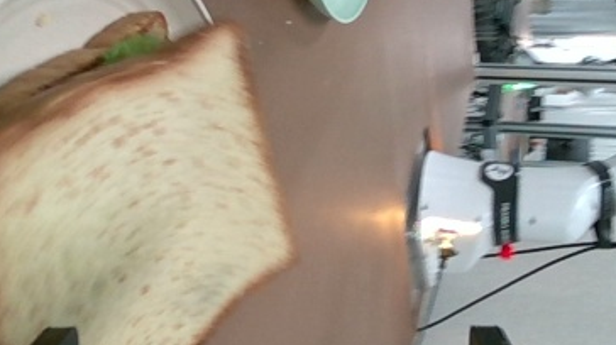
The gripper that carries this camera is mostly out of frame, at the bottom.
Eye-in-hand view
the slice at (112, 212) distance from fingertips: 0.093 metres
